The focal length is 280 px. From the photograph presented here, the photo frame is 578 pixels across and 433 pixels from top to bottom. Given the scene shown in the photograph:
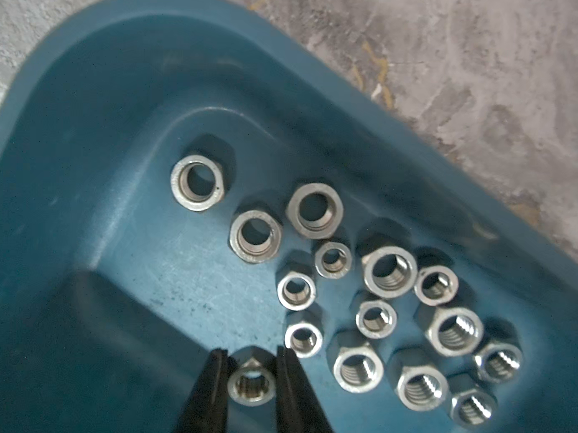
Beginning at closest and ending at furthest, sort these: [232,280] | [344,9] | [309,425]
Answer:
[309,425]
[344,9]
[232,280]

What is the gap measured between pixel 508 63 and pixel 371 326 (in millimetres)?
125

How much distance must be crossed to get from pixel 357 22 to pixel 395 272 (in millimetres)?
107

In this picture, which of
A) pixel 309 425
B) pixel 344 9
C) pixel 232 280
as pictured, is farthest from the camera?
pixel 232 280

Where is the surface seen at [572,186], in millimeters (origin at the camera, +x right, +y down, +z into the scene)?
(126, -13, 143)

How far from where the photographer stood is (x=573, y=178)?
14.3 centimetres

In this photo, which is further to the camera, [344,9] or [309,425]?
[344,9]

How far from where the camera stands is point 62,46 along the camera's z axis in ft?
0.183

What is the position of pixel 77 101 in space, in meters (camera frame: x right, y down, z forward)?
(-0.060, -0.030, 0.071)

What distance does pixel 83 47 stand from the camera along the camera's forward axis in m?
0.059

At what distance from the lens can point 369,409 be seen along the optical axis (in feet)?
0.539

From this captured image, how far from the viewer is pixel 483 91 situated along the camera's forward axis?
0.131 meters

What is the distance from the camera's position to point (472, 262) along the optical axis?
0.145 meters

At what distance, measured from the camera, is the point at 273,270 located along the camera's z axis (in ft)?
0.472

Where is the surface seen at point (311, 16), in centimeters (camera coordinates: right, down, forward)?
(0.9, -8.1, 12.0)

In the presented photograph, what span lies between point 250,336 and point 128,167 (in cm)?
10.1

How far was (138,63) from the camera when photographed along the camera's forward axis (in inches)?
3.01

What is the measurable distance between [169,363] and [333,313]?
8.7cm

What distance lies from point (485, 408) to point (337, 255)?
0.348 feet

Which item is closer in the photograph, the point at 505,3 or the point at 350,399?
the point at 505,3

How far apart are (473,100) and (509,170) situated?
3.5 centimetres

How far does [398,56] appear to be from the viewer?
126mm
